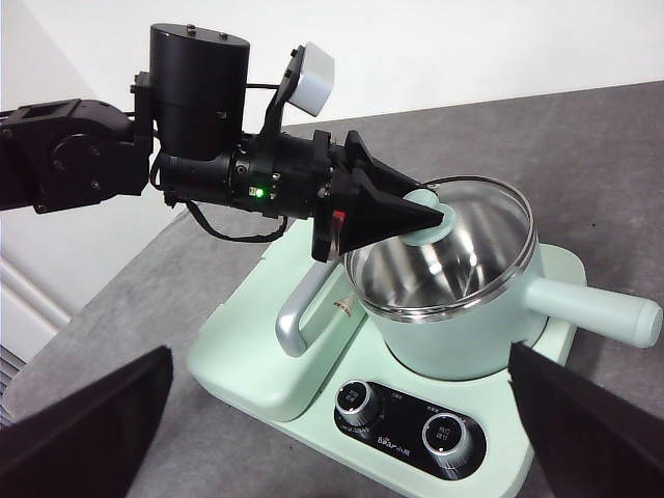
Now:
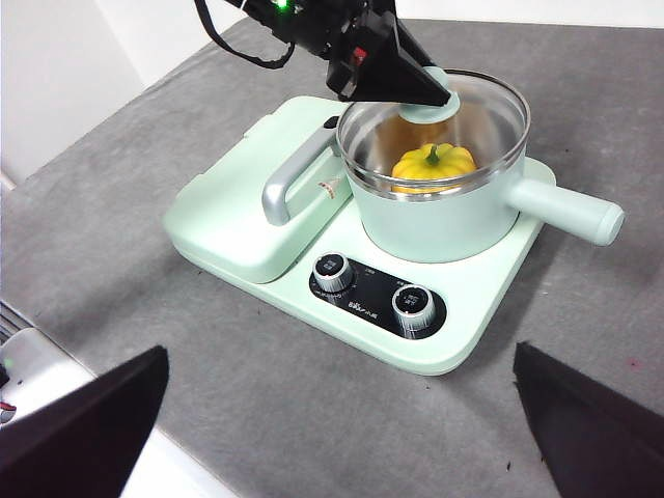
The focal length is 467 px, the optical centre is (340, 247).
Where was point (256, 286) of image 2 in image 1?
[282, 425]
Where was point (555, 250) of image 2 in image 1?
[601, 342]
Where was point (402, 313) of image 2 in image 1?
[434, 451]
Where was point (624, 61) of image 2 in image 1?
[637, 120]
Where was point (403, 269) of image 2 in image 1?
[432, 391]
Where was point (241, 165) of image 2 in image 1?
[258, 291]
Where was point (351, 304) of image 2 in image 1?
[380, 439]
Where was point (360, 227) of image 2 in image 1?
[382, 344]
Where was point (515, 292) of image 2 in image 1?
hidden
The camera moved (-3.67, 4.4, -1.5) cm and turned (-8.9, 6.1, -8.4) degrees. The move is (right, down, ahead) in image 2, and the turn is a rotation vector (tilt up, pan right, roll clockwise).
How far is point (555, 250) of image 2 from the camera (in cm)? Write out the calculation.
In image 1: (601, 342)
Lens distortion: small
Without the rotation = (601, 342) rotated by (8.9, -6.1, 8.4) degrees = (524, 296)
Parallax in y = 296 - 250 = 46 px
Pixels from centre = 296 - 247 = 49 px
Depth = (focal length * move down - pixels from centre * move ahead) / parallax = (467 * 4.4 - 49 * (-1.5)) / 46 = (2054.8 - (-73.5)) / 46 = 2128.3 / 46 = 46.3 cm
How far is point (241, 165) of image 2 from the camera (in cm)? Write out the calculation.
In image 1: (258, 291)
Lens distortion: small
Without the rotation = (258, 291) rotated by (8.9, -6.1, 8.4) degrees = (205, 202)
Parallax in y = 202 - 165 = 37 px
Pixels from centre = 202 - 247 = -45 px
Depth = (focal length * move down - pixels from centre * move ahead) / parallax = (467 * 4.4 - (-45) * (-1.5)) / 37 = (2054.8 - 67.5) / 37 = 1987.3 / 37 = 53.7 cm
